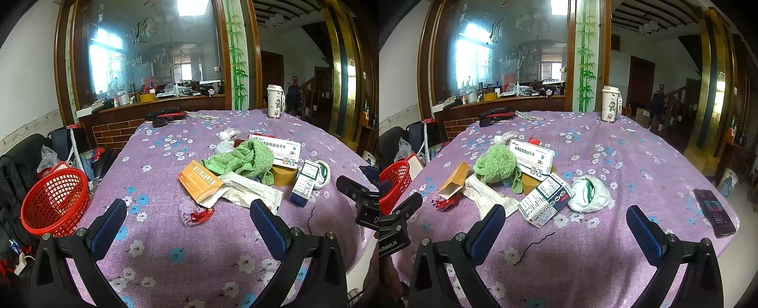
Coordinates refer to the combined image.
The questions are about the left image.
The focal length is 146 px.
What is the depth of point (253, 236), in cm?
16.7
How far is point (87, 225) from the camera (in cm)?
18.7
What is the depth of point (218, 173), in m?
0.275
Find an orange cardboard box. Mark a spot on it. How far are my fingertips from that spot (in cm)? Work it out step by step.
Where the fingertips would meet: at (188, 195), depth ≈ 13.1 cm
Orange cardboard box: at (198, 181), depth ≈ 22.3 cm
Ahead = object depth - fingertip depth = 22.3 - 13.1 = 9.2 cm
Right of the fingertips ≈ 1.6 cm
Down from the fingertips ≈ 0.2 cm
Total distance = sqrt(ahead^2 + right^2 + down^2) = sqrt(9.2^2 + 1.6^2 + 0.2^2) = 9.3 cm
